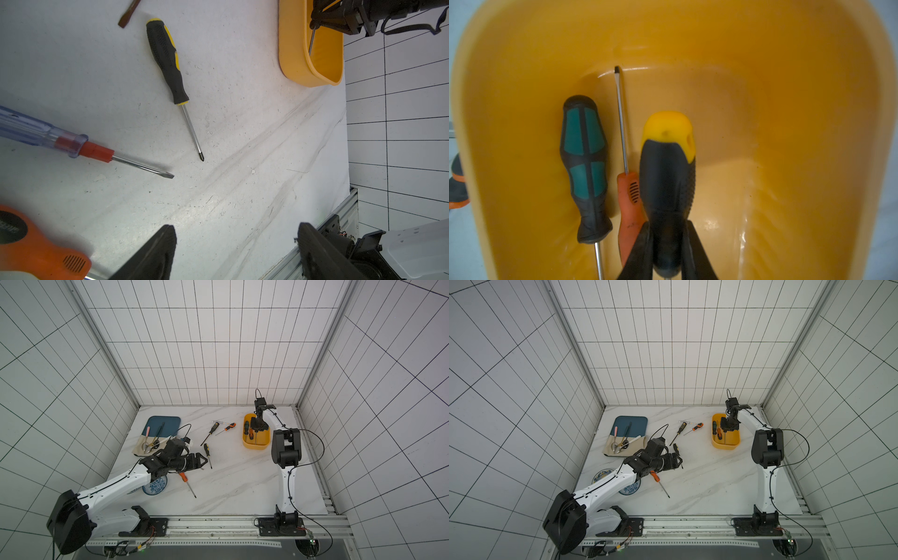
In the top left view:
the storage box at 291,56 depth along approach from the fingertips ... 25.6 cm.
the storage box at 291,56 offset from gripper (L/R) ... 11.0 cm right.
